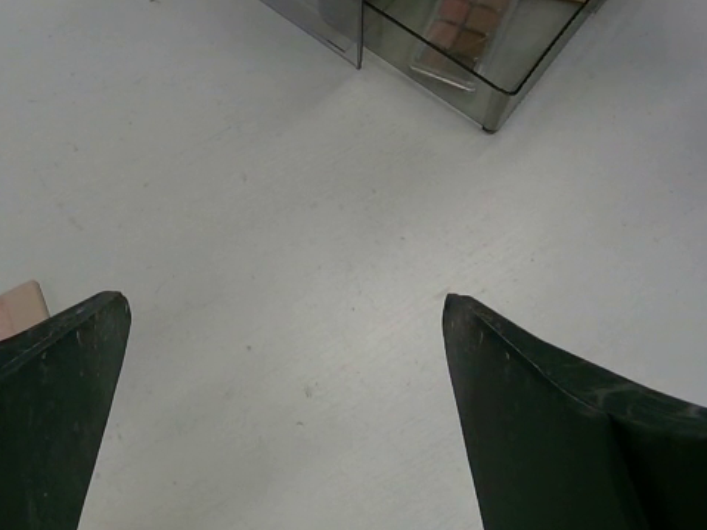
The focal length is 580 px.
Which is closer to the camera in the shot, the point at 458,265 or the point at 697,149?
the point at 458,265

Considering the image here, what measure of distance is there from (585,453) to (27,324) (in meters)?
0.36

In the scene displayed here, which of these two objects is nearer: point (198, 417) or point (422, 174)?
point (198, 417)

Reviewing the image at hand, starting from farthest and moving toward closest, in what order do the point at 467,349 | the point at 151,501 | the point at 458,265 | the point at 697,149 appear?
1. the point at 697,149
2. the point at 458,265
3. the point at 151,501
4. the point at 467,349

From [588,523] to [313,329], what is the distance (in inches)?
11.44

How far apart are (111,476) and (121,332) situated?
0.23 m

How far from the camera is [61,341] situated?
0.356 ft

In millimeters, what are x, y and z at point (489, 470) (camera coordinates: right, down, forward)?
(26, 40, 117)

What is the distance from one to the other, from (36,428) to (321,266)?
0.28 metres

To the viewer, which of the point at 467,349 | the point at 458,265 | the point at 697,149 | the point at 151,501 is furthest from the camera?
the point at 697,149

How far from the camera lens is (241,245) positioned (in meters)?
0.38

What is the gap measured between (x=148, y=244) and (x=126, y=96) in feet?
0.40

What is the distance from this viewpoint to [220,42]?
1.411 ft

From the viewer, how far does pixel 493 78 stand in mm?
420

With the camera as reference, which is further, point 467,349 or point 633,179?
point 633,179

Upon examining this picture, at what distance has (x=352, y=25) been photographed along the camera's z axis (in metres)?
0.38

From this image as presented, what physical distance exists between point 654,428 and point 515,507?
0.04 meters

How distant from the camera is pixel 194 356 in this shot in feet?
1.17

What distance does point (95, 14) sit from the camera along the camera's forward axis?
438 mm

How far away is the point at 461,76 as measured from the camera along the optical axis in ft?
1.23

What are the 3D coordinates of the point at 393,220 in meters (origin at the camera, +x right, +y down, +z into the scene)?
(0.026, -0.029, 0.386)

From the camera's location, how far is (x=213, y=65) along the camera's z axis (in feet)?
1.39

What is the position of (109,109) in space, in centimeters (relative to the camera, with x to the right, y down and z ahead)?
(-18.0, -11.5, 41.1)
